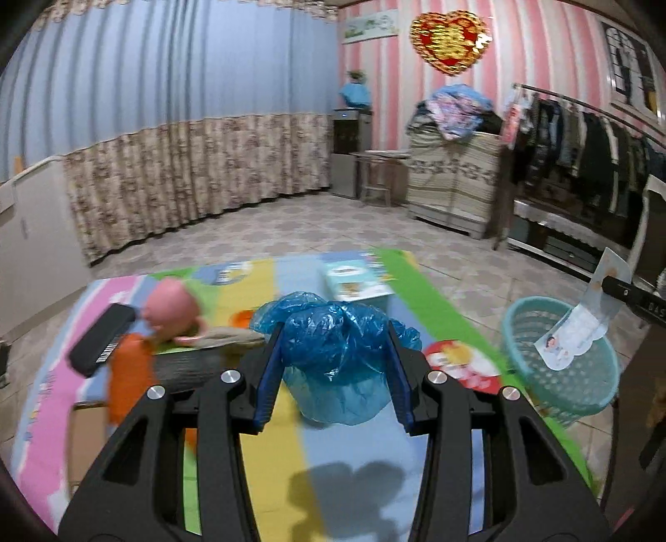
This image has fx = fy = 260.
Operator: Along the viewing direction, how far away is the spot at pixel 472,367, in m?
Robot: 0.27 m
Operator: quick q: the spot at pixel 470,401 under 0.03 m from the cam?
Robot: No
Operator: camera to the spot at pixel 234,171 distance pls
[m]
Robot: 2.28 m
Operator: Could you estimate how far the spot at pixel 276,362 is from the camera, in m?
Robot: 0.09 m
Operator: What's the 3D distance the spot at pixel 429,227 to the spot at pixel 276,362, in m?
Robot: 2.19 m
